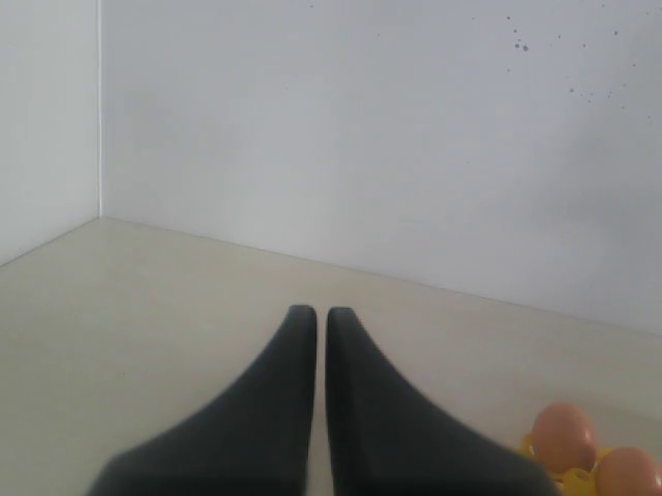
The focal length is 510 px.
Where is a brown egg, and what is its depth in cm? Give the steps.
Location: (562, 434)
Edge pixels: (561, 402), (566, 470)
Span in the image = sqrt((566 - 561)^2 + (470 - 402)^2) = 68 px
Real span ≈ 4.9 cm
Depth = focal length * real span / span in the image = 510 * 4.9 / 68 = 36.8 cm
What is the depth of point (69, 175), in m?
0.696
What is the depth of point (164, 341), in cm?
50.4
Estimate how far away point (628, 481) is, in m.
0.326
